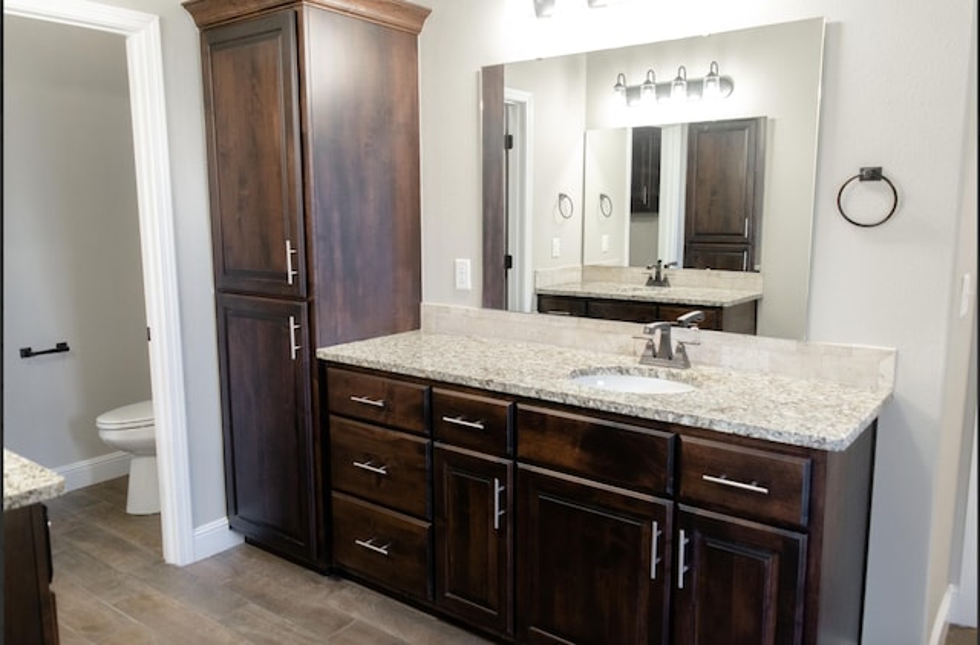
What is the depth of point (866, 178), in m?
2.010
